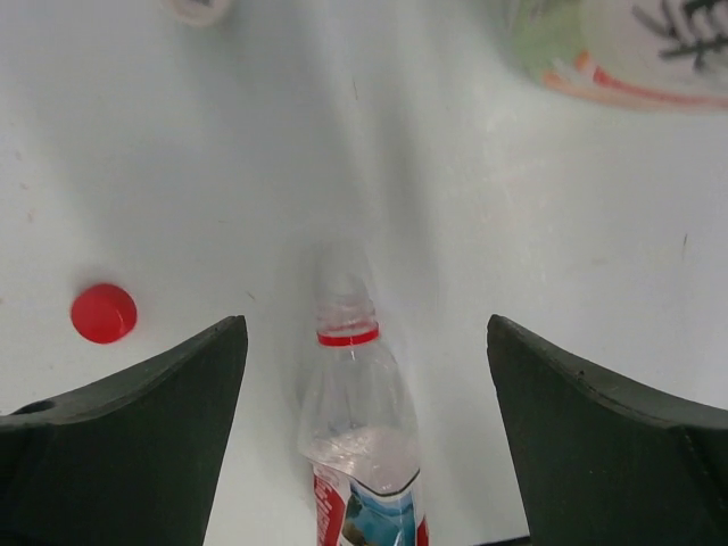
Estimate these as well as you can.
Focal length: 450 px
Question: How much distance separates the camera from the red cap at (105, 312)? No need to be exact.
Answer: ~24 cm.

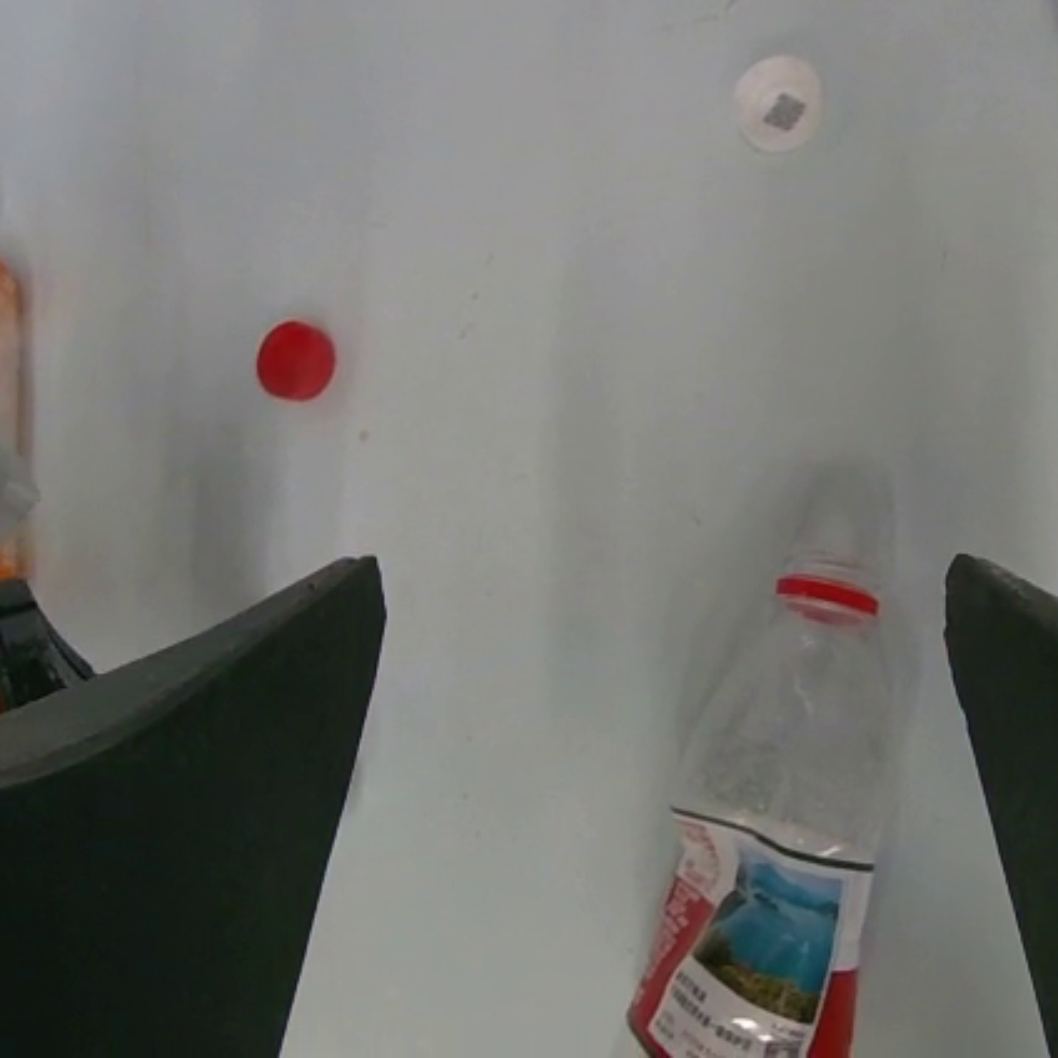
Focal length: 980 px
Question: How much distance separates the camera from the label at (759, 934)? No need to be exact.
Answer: ~25 cm.

